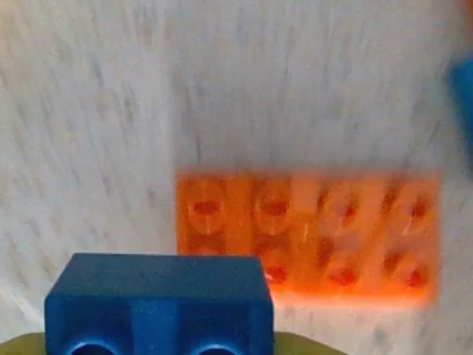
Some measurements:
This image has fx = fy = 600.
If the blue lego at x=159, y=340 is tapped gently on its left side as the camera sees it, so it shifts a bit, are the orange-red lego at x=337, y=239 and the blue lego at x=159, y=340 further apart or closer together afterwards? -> closer together
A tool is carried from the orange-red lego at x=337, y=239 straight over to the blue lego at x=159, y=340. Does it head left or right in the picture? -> left
